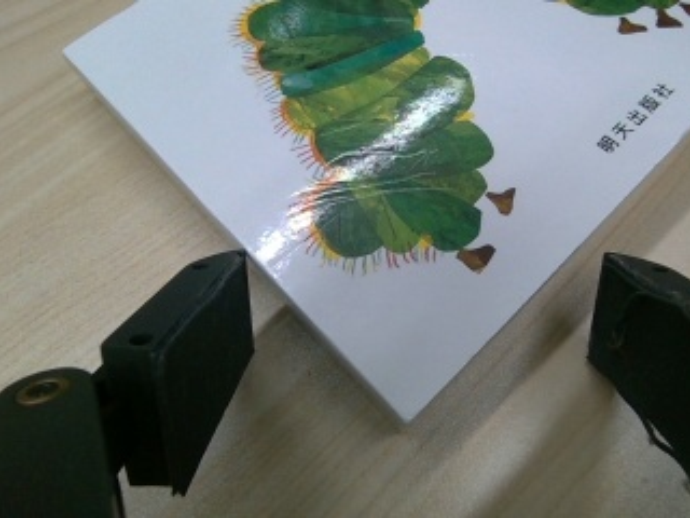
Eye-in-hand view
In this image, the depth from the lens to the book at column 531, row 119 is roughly 105 millimeters.
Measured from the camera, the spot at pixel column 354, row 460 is 94 millimeters away.
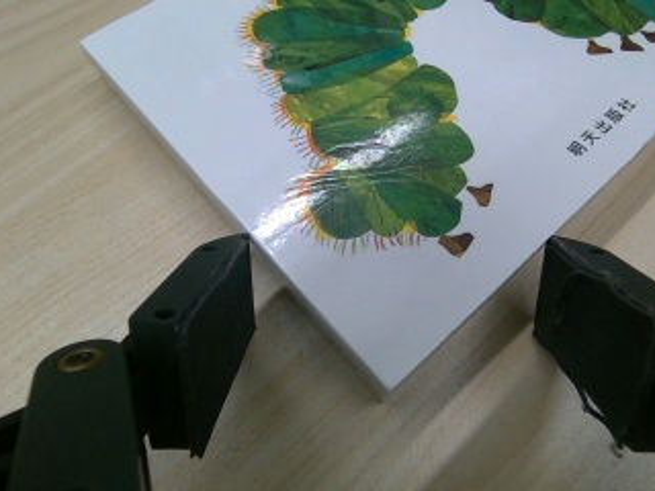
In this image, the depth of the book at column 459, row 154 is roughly 101 millimeters.
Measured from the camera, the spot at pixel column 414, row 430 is 94 millimeters away.
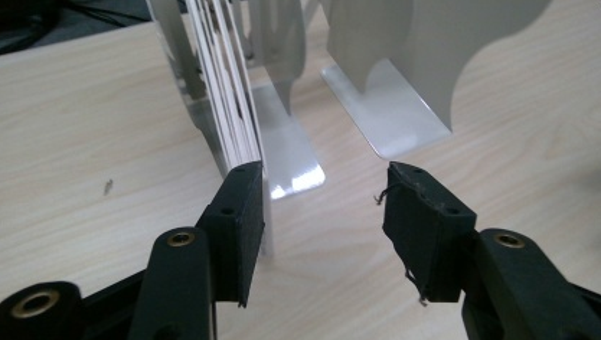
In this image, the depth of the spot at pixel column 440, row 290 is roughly 79 millimeters.
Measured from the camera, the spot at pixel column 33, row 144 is 296 millimeters away.
